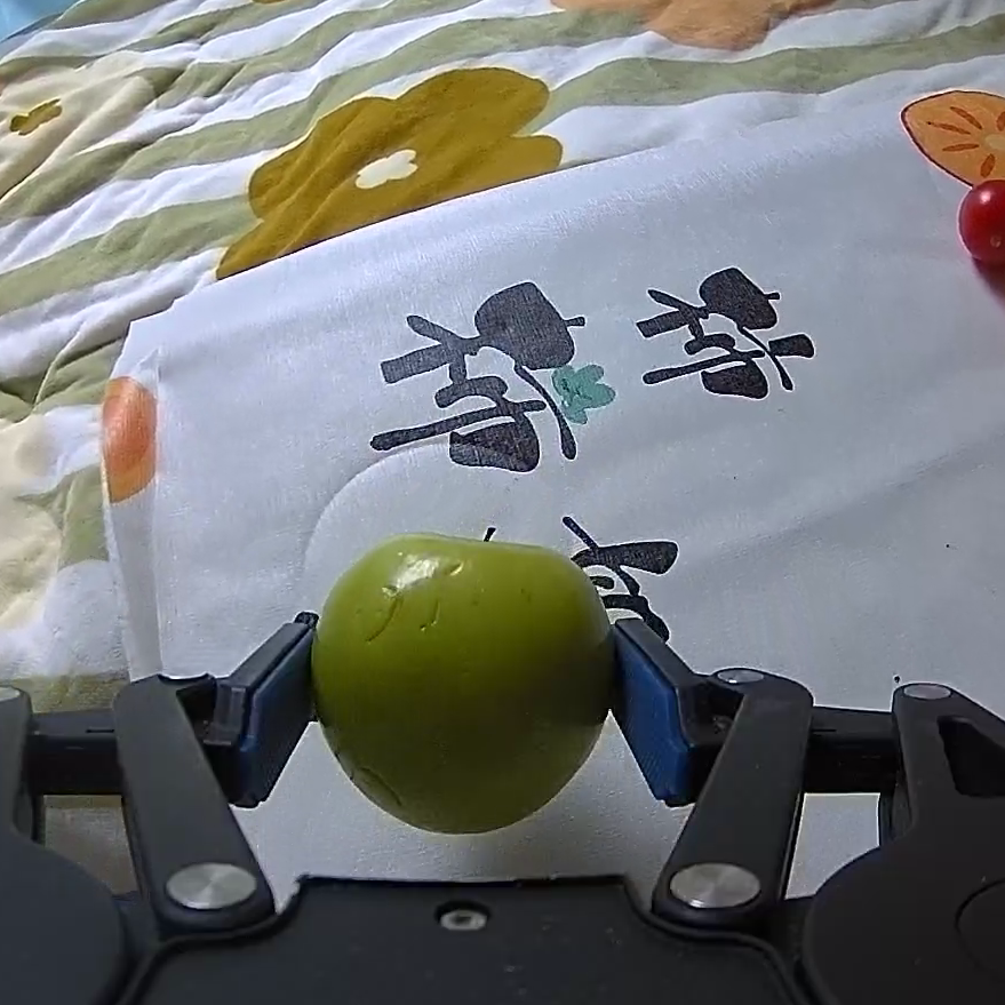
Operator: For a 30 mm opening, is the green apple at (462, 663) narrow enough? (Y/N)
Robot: N
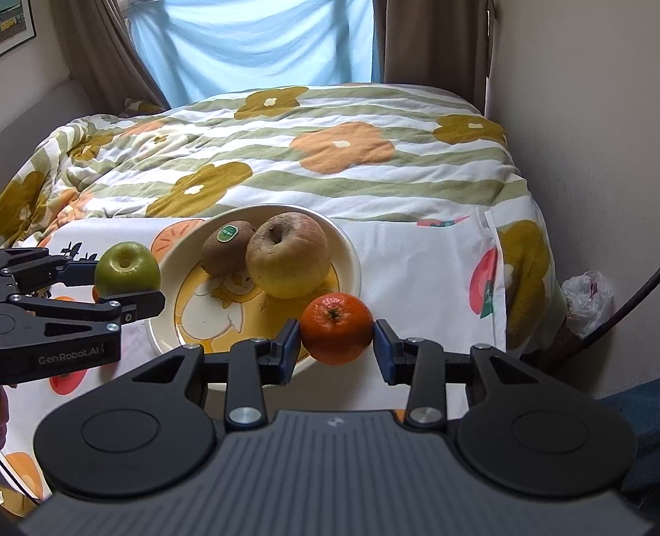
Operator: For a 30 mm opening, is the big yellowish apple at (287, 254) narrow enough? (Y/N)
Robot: N
